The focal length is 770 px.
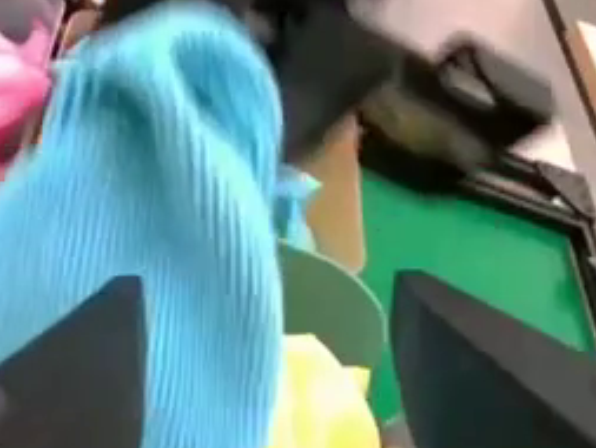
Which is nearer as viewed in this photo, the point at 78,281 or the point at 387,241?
the point at 78,281

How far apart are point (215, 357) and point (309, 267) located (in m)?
0.346

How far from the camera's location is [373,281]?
662mm

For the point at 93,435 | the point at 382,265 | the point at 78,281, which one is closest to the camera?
the point at 93,435

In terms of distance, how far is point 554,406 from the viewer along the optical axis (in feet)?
0.233

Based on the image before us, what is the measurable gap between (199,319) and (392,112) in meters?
0.113

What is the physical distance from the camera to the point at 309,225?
0.583m

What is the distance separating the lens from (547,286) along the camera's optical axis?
76.3 cm

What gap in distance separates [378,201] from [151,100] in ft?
1.992

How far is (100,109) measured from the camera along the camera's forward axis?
0.433ft

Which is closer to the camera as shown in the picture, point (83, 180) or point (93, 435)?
point (93, 435)

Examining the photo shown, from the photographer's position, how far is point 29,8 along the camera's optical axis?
1.907 feet

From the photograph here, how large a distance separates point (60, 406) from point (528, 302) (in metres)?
0.709

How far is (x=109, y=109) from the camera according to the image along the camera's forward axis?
0.132 m

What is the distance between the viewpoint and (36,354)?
75 millimetres

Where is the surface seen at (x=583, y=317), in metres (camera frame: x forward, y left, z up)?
(0.758, -0.260, -0.085)

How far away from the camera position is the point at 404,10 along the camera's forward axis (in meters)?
2.770

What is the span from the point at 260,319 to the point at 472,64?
125 mm

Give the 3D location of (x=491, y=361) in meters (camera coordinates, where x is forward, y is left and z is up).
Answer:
(0.080, -0.019, -0.014)

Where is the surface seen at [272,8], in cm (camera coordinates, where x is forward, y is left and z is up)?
(19.6, 0.7, 5.6)

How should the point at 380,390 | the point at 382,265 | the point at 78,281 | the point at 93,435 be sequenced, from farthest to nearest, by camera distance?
the point at 382,265 > the point at 380,390 > the point at 78,281 > the point at 93,435

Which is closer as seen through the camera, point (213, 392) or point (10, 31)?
point (213, 392)
